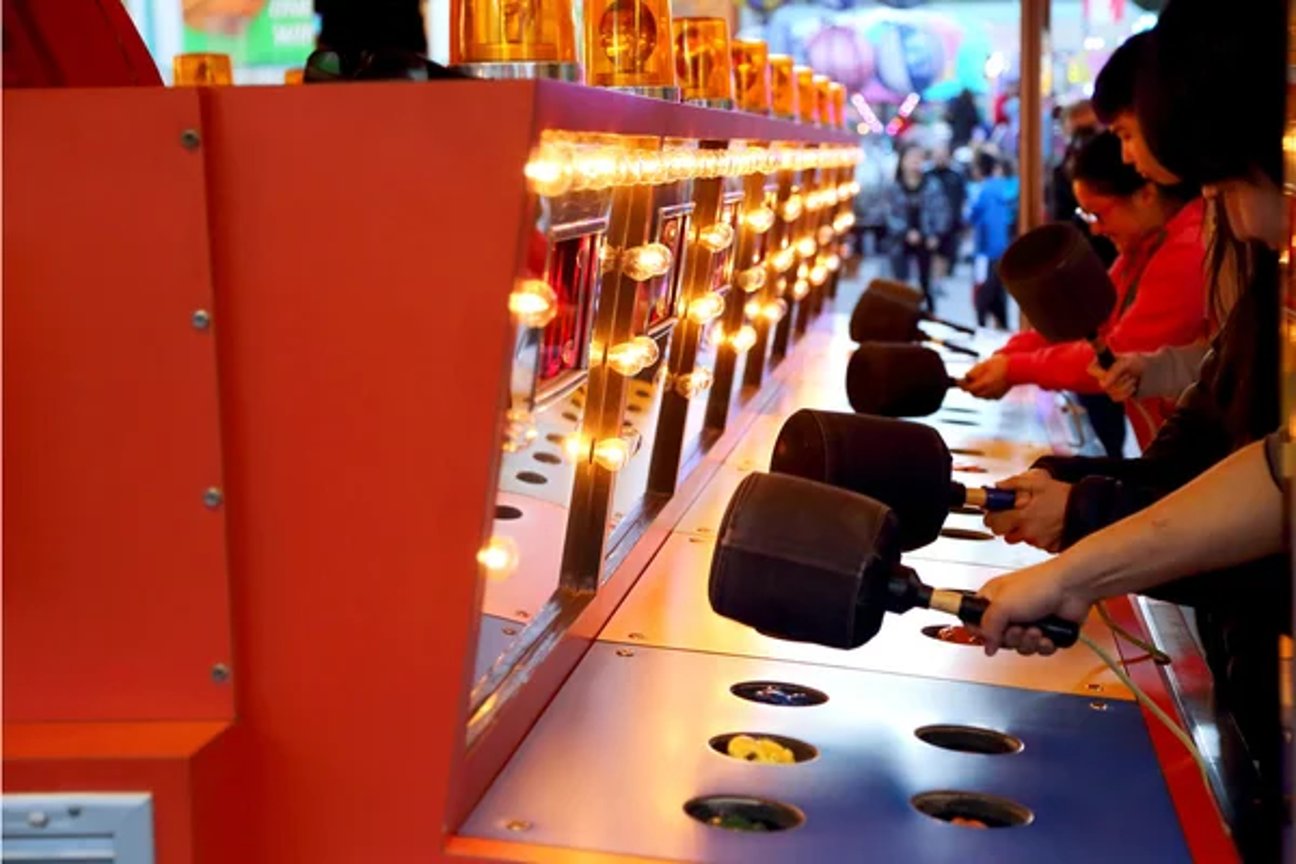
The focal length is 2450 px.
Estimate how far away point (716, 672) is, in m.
2.731
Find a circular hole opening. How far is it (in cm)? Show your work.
Location: (744, 813)
Edges: (685, 806), (804, 819)
Span in pixels = sqrt((804 - 685)**2 + (819 - 806)**2) = 120 px
Actual span ~ 11.4 cm
Distance from the camera = focal length * actual span / span in pixels = 2450 * 11.4 / 120 = 232.8 cm
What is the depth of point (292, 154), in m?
2.136
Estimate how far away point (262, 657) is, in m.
2.221
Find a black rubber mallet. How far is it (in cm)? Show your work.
Location: (826, 569)
Edges: (722, 538), (1076, 638)
Span in pixels = sqrt((1076 - 722)**2 + (638 - 538)**2) = 368 px
Actual span ~ 33.6 cm
Distance from the camera = focal length * actual span / span in pixels = 2450 * 33.6 / 368 = 223.7 cm
